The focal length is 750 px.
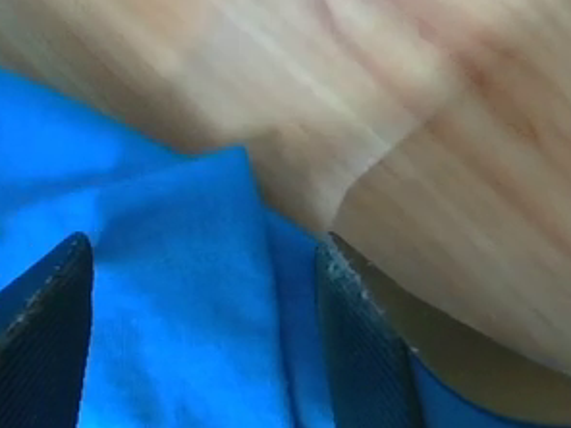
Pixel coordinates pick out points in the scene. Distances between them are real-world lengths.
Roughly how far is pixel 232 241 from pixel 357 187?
0.027m

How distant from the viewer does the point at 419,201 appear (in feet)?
0.479

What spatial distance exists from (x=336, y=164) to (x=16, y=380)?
0.078m

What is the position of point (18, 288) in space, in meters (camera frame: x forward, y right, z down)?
(0.111, -0.040, 0.011)

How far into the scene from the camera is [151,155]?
0.496ft

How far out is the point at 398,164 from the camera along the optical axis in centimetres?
14.4

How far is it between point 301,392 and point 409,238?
0.037m

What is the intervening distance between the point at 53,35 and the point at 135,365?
0.246 ft

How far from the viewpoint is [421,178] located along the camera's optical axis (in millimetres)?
143

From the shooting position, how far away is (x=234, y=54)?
5.75 inches

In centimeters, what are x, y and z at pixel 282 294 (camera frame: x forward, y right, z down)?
(15.3, -0.1, 1.6)

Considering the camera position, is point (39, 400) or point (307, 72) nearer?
point (39, 400)

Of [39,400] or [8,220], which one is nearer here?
[39,400]

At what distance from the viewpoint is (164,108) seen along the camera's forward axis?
0.159 meters

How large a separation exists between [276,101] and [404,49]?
2.8 centimetres

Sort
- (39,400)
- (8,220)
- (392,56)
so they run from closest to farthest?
(39,400), (392,56), (8,220)

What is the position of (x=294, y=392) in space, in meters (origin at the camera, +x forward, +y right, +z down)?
(0.153, 0.001, 0.035)

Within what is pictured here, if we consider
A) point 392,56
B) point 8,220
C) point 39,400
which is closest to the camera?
point 39,400

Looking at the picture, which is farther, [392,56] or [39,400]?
[392,56]

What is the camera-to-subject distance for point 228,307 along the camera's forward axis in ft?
0.490

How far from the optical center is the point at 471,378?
82 mm

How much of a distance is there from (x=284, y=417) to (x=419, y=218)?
47 millimetres

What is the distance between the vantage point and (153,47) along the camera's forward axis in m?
0.153
